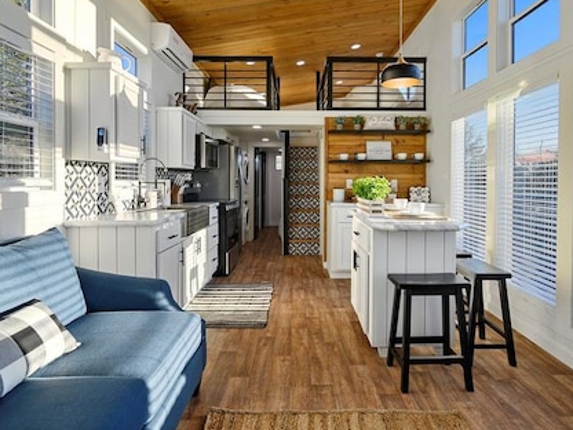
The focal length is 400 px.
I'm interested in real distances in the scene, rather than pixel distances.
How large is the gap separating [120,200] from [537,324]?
366 cm

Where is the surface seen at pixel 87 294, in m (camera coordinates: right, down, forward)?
(-1.11, 0.44, 2.31)

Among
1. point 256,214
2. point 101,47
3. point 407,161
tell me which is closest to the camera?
point 101,47

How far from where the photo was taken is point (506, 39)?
3.59 metres

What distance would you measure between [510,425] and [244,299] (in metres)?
2.73

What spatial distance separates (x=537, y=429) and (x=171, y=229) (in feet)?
8.85

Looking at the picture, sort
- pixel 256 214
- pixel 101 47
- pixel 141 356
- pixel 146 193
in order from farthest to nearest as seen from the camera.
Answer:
pixel 256 214, pixel 146 193, pixel 101 47, pixel 141 356

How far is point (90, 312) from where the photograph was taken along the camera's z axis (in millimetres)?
2279

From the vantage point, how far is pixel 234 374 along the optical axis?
8.74ft

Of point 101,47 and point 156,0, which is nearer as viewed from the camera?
point 101,47

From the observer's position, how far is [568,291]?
2.71 metres

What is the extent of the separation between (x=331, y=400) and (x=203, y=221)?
2629 mm

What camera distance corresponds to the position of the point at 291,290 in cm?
475

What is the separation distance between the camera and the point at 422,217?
9.75ft

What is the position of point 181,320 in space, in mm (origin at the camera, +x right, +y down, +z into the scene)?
(-545, 541, 2143)

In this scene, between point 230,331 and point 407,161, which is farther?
point 407,161

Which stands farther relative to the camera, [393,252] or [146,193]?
[146,193]

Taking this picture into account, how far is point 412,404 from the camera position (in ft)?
7.50

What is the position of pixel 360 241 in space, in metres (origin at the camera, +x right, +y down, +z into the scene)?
(0.62, 0.22, 3.36)

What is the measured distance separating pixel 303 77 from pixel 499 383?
303 inches

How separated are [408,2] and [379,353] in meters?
4.75

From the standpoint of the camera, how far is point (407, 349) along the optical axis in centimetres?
240

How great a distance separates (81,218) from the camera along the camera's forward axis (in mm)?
3092
